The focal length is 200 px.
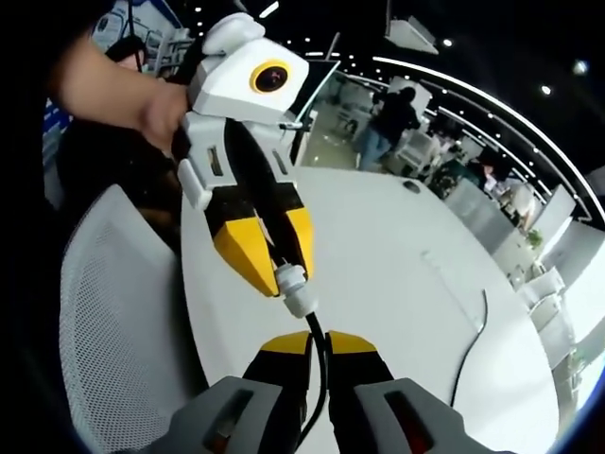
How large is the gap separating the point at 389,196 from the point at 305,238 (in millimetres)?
699

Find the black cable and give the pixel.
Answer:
(320,367)

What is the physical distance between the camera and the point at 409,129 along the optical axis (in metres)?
2.332

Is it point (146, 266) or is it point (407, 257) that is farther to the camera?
point (407, 257)

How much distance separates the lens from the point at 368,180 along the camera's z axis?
0.778 meters

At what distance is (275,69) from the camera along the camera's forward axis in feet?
0.301

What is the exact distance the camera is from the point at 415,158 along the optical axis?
2.469 meters

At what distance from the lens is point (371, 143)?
2649 millimetres

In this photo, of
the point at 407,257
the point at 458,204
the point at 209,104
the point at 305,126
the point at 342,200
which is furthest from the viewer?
the point at 458,204

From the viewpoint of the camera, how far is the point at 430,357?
28.6cm

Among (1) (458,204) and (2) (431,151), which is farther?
(2) (431,151)

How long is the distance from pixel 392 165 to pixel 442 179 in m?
0.921

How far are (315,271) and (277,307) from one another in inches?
4.11

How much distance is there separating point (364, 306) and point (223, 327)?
0.242m

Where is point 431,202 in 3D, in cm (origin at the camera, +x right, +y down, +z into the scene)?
(61.2, -16.6, 88.3)

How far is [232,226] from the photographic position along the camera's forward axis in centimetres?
9.6

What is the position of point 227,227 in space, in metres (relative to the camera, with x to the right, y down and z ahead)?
(-0.042, -0.004, 0.094)

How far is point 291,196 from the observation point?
0.135 m
